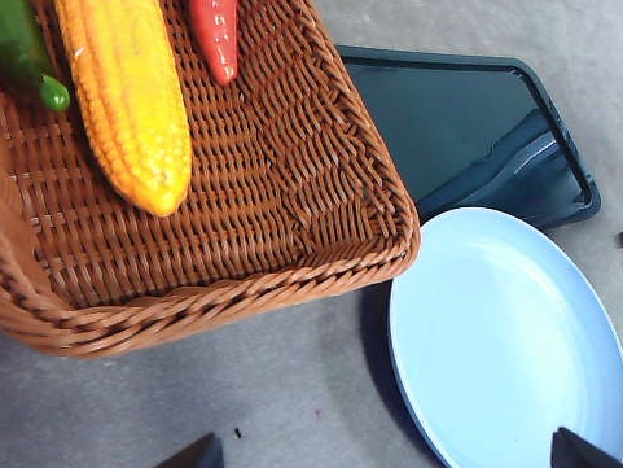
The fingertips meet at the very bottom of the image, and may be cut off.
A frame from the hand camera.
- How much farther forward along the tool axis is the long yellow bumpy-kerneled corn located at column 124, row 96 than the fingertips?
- That'd be 16.4 cm.
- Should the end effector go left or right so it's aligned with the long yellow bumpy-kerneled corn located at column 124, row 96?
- Left for the long yellow bumpy-kerneled corn located at column 124, row 96.
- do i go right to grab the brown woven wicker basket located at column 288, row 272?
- nope
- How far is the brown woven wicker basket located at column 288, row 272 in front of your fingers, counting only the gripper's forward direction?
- Still 13.7 cm.
